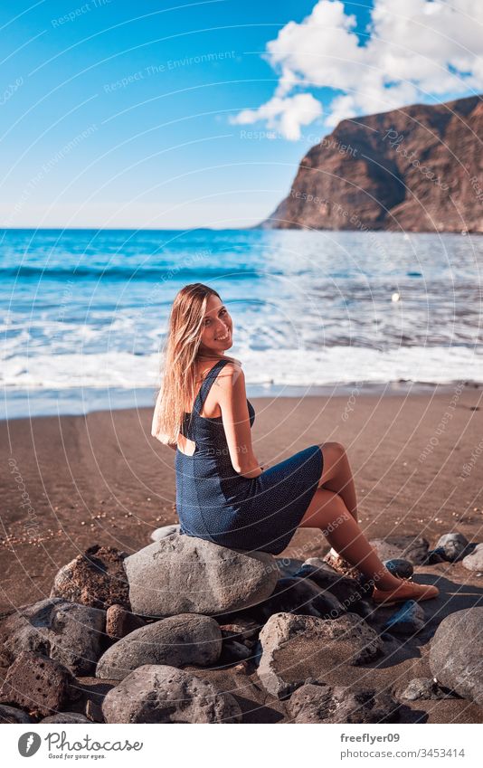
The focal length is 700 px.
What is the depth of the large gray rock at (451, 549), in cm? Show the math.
Edge pixels: (434, 547), (467, 547)
Real size ~ 24.7 cm
Size in the image = 467 - 434 = 33 px
Depth = focal length * real size / size in the image = 700 * 24.7 / 33 = 523.9 cm
